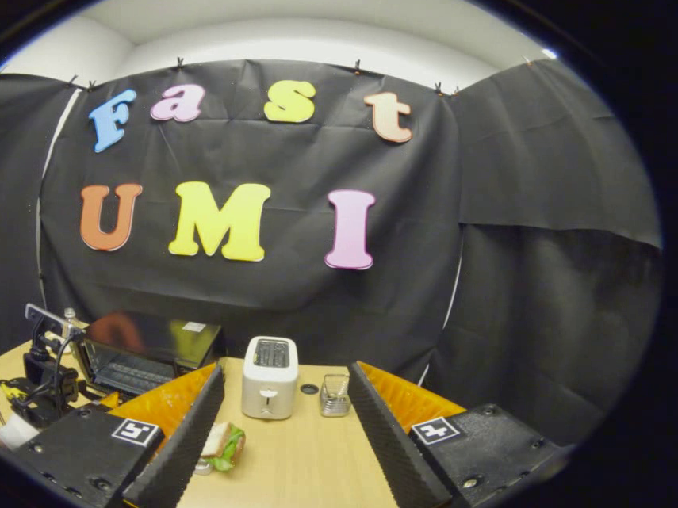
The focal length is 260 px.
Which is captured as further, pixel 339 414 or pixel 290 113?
pixel 290 113

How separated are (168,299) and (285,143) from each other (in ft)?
2.57

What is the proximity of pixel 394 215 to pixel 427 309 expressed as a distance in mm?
432

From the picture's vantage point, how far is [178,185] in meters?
0.75

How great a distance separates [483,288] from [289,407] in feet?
2.48

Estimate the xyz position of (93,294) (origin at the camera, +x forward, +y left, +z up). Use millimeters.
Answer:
(652, 983, -175)

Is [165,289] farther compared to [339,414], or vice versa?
[165,289]

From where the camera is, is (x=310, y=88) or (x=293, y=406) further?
(x=310, y=88)

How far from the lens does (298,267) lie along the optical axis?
33.29 inches

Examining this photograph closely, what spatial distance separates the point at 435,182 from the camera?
93.7 cm

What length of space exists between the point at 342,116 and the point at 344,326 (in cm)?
91.2

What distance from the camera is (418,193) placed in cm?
93.2

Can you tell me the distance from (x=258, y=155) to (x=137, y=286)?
0.72m

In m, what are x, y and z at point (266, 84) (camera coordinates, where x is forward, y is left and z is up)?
(0.789, 0.234, 0.803)

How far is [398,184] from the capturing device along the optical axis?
2.919 feet

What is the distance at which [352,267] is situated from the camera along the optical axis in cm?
88.1

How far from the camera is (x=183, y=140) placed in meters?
0.74

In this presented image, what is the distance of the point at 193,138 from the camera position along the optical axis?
2.447ft

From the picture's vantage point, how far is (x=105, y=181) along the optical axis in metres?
0.65

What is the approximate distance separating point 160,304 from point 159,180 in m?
0.54

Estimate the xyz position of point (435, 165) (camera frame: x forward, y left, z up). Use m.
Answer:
(0.935, -0.419, 0.409)
